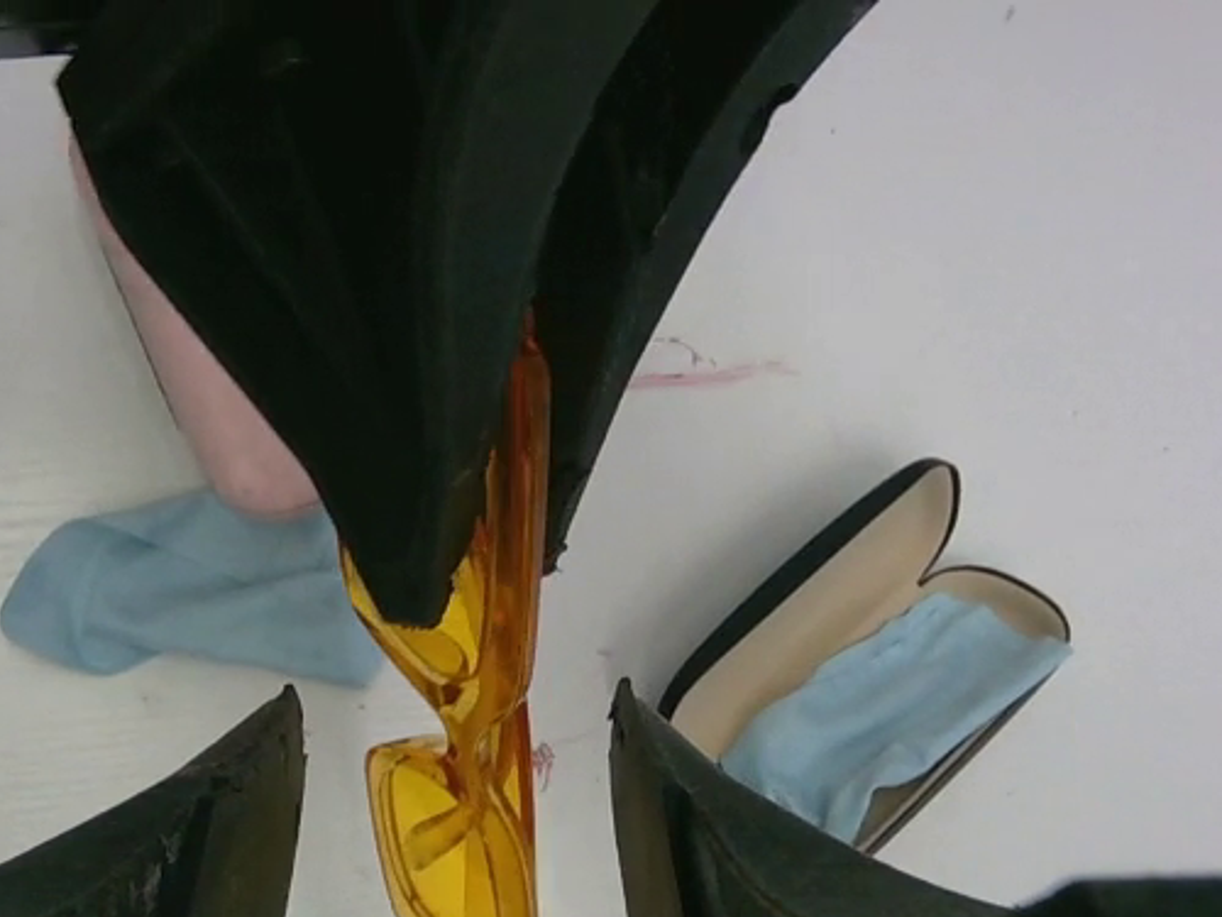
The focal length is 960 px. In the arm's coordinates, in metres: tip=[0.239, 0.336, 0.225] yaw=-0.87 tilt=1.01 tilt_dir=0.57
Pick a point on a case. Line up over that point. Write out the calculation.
Case: at (871, 563)
Spot straight below the gripper: (451, 718)
Offset right in the image ~ 0.189 m
Offset up in the image ~ 0.056 m
Image right, in the arm's axes = (cos(yaw), sin(yaw)) = (cos(-0.87), sin(-0.87)) = (0.645, -0.764)
Image up, in the arm's axes = (-sin(yaw), cos(yaw)) = (0.764, 0.645)
Move = offset right * image right + offset up * image up = 0.189 * (0.645, -0.764) + 0.056 * (0.764, 0.645) = (0.165, -0.108) m
Goal = tip + move = (0.239, 0.336) + (0.165, -0.108) = (0.404, 0.228) m
Length of the move = sqrt(0.165**2 + (-0.108)**2) = 0.197 m
Lined up before the move (within 0.02 m)? 0.197 >= 0.02, so no
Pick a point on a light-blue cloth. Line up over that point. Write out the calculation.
Light-blue cloth: at (898, 698)
Spot straight below the gripper: (451, 718)
Offset right in the image ~ 0.202 m
Offset up in the image ~ 0.006 m
Image right, in the arm's axes = (cos(yaw), sin(yaw)) = (cos(-0.87), sin(-0.87)) = (0.645, -0.764)
Image up, in the arm's axes = (-sin(yaw), cos(yaw)) = (0.764, 0.645)
Move = offset right * image right + offset up * image up = 0.202 * (0.645, -0.764) + 0.006 * (0.764, 0.645) = (0.135, -0.150) m
Goal = tip + move = (0.239, 0.336) + (0.135, -0.150) = (0.374, 0.186) m
Length of the move = sqrt(0.135**2 + (-0.150)**2) = 0.202 m
Lined up before the move (within 0.02 m)? 0.202 >= 0.02, so no
